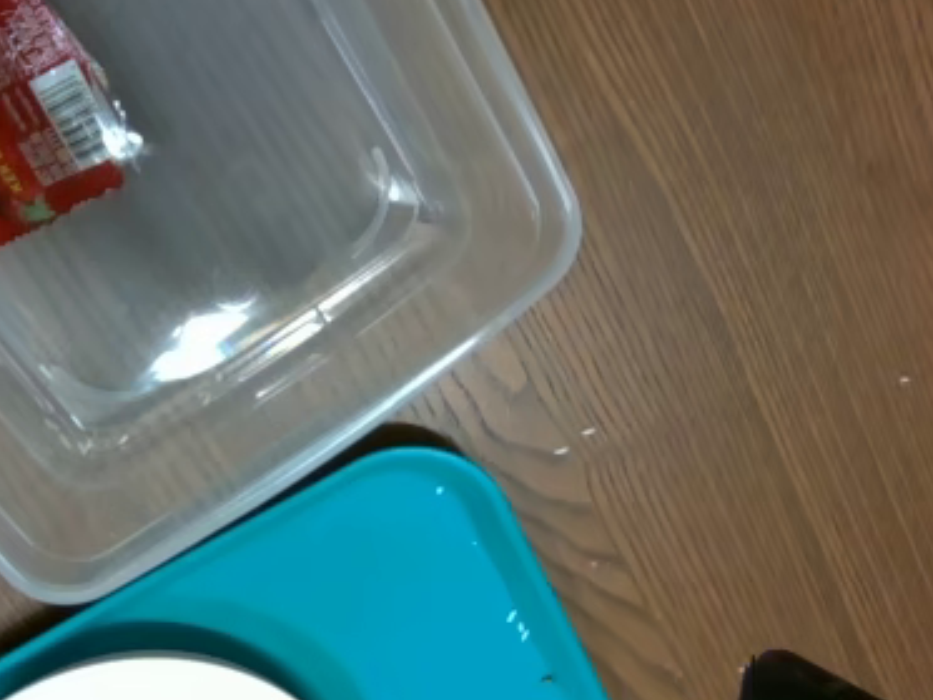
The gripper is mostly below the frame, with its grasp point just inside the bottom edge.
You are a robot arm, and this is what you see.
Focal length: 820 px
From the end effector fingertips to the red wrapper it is 9.1 inches.
